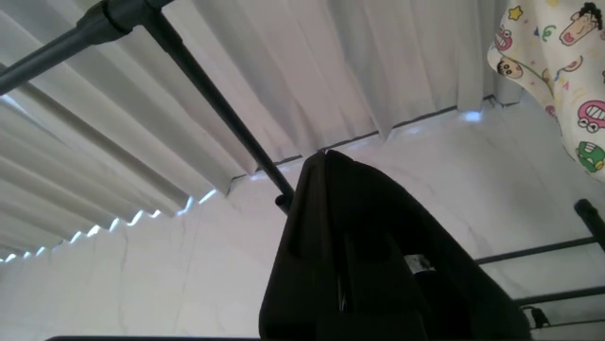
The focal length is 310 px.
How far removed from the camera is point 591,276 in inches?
34.69

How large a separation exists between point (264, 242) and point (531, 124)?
1217 millimetres

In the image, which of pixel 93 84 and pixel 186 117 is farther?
pixel 186 117

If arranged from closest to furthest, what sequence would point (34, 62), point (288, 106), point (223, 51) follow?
point (34, 62) → point (223, 51) → point (288, 106)

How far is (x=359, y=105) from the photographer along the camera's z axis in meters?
1.367

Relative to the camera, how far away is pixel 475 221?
1.099m

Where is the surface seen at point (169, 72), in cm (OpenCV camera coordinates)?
(-50.7, -38.9, 118.4)

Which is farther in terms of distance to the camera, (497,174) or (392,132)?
(392,132)

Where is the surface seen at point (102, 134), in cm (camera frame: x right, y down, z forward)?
(-88.3, -17.3, 135.8)

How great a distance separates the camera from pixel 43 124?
1270 millimetres

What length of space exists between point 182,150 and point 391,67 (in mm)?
1000

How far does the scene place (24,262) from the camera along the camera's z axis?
6.914 feet

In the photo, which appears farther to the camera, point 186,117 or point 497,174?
point 186,117

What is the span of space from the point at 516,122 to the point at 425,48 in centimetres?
48.5

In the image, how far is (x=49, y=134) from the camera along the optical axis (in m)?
1.348

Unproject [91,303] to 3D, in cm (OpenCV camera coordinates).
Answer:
(-114.3, 71.5, 165.9)

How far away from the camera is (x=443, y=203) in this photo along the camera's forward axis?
1.180 m

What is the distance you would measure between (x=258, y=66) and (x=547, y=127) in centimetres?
113.7

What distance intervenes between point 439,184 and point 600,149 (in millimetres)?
772

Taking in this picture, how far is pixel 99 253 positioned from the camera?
1841 mm

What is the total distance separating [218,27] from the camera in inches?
40.01

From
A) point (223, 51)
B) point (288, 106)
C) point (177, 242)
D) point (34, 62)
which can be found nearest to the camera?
point (34, 62)

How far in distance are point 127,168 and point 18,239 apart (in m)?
1.183
